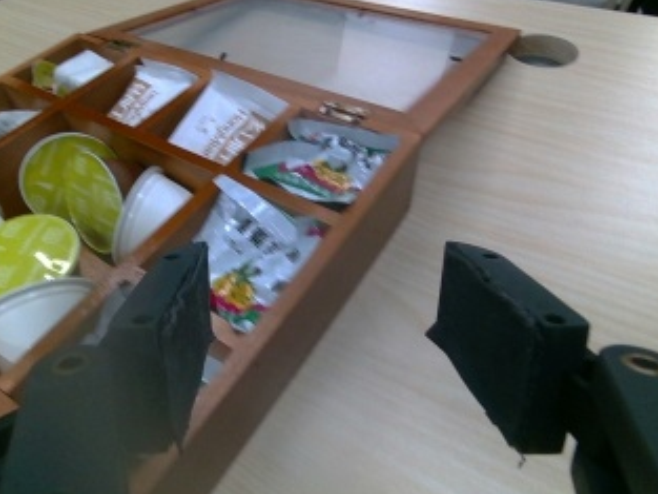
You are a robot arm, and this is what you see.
What's the distance to the sachet near (261, 242) from the camera position? Use a full sentence.
The estimated depth of the sachet near (261, 242) from the camera is 7.6 in.

From the camera, how far is the pods near (15, 257)? Use a full sentence.
The range from the camera to the pods near (15, 257) is 7.6 in.

Give the 3D distance separating the surface at (518, 129) and the sachet near (261, 242). Use a full sentence.
The segment joining the surface at (518, 129) and the sachet near (261, 242) has a length of 7.8 in.

Quick check: how far is the surface at (429, 78) from the pods near (15, 257)? Use a full sentence.
The vector from the surface at (429, 78) to the pods near (15, 257) has a length of 10.4 in.

Find the difference in distance from the camera, the surface at (518, 129) versus the surface at (379, 423). Use a full sentence.
The distance from the camera to the surface at (518, 129) exceeds that to the surface at (379, 423) by 4.6 in.

The surface at (354, 307) and the surface at (276, 165): distance? Use a full sentence.
The direct distance between the surface at (354, 307) and the surface at (276, 165) works out to 3.1 in.

From the camera's point of view, is the surface at (276, 165) or the surface at (251, 471) farther away? Use a full sentence.
Depth comparison of the surface at (251, 471) and the surface at (276, 165): the farther is the surface at (276, 165).

What's the distance from my viewpoint to the surface at (429, 78)? Use a full sentence.
The camera's distance to the surface at (429, 78) comes out to 12.2 in.

